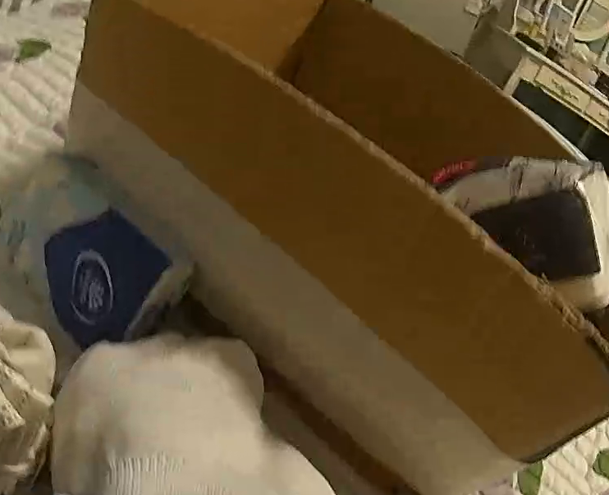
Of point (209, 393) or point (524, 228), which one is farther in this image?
point (524, 228)

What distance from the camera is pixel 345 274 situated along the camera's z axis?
14.6 centimetres

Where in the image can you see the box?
(346, 239)

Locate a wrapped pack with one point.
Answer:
(542, 222)

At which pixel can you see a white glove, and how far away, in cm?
(173, 484), 10.0 cm

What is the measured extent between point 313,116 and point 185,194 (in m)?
0.054

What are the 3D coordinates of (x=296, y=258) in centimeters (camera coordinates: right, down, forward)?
(-0.2, 0.3, 15.2)

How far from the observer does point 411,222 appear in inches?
5.12

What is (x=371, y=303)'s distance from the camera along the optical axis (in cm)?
14.6

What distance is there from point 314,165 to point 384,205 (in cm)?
2.1

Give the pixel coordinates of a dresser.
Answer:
[576,57]

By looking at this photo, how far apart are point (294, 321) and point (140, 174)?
0.239ft

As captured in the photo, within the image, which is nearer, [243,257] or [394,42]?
[243,257]

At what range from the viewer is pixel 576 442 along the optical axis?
24.8cm

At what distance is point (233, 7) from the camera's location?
0.231 m

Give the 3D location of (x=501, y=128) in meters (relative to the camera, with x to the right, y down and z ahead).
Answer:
(0.116, -0.074, 0.276)

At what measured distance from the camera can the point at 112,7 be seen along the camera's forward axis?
0.150m

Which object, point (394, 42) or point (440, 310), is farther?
point (394, 42)

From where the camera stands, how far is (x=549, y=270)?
0.536 feet

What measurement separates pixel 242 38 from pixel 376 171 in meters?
0.163

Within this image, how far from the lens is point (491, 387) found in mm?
137
